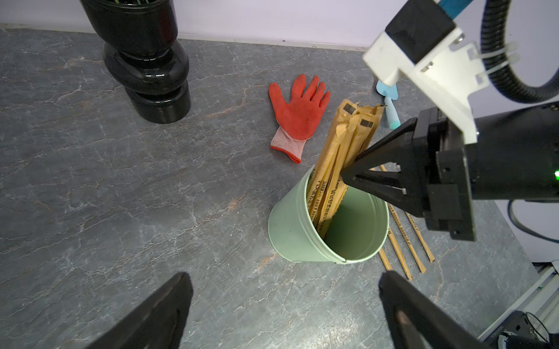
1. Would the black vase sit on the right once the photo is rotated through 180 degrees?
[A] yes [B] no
[A]
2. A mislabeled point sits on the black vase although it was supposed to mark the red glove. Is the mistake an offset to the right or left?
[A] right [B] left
[B]
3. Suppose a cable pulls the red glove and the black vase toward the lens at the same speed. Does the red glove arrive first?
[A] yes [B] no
[B]
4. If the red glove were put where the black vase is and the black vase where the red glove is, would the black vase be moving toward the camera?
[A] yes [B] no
[B]
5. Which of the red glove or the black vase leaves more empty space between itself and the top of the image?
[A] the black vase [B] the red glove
[B]
